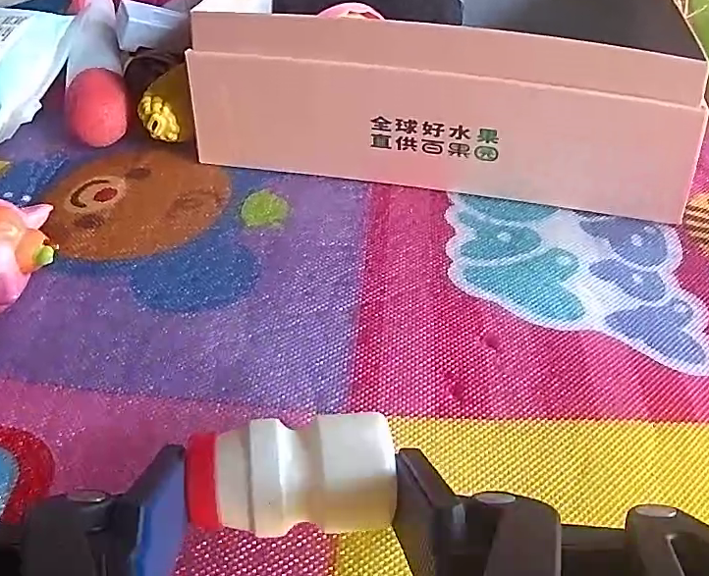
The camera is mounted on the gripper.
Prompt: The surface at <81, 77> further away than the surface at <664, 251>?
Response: Yep

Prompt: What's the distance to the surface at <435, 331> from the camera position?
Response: Around 22.2 centimeters

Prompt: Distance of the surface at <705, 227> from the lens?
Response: Around 27.3 centimeters

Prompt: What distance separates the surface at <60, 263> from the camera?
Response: Around 24.7 centimeters

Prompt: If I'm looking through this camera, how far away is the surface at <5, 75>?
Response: Around 31.0 centimeters

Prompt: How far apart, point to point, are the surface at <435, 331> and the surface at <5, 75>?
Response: Around 23.8 centimeters

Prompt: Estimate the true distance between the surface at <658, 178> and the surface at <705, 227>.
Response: Around 3.4 centimeters

